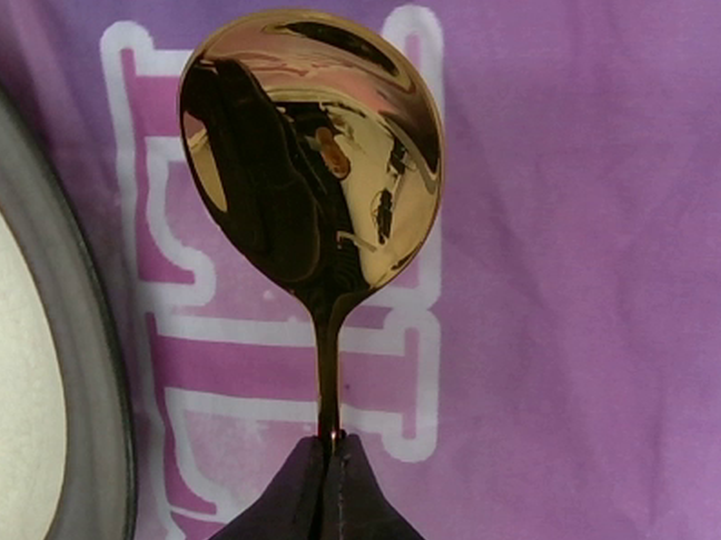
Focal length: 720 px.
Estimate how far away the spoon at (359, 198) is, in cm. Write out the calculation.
Actual span ~ 3.6 cm
Opposite edges: (245, 256), (441, 158)
Span in the image = sqrt((441 - 245)**2 + (256 - 158)**2) = 219 px
Distance = focal length * actual span / span in the image = 720 * 3.6 / 219 = 11.8 cm
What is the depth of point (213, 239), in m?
0.16
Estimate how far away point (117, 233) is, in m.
0.17
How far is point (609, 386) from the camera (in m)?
0.15
